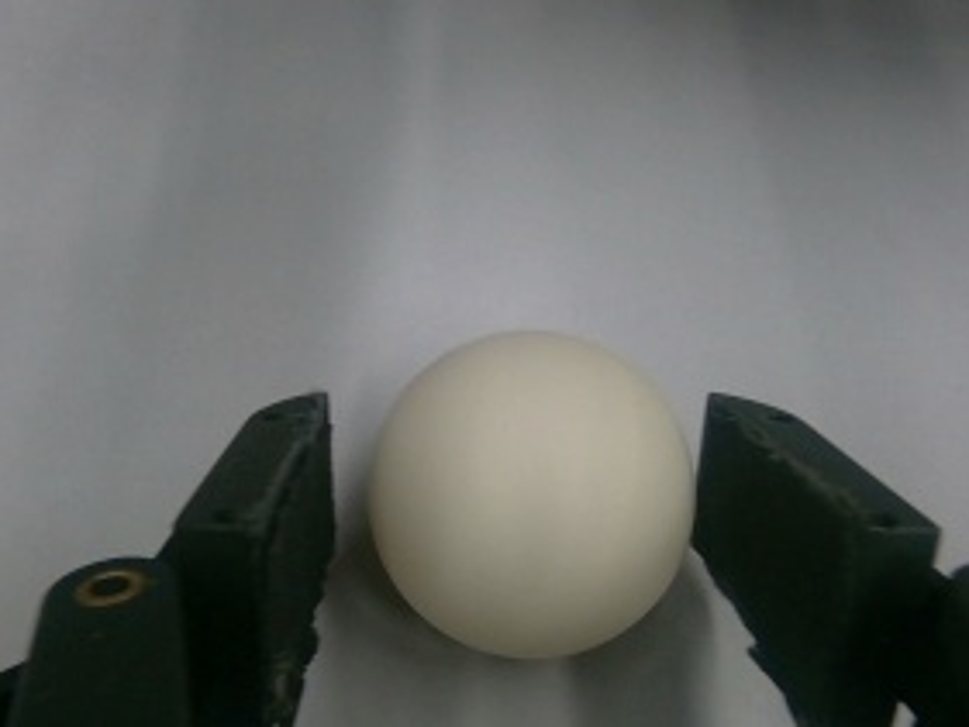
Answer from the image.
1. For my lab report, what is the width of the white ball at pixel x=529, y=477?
3.5 centimeters.
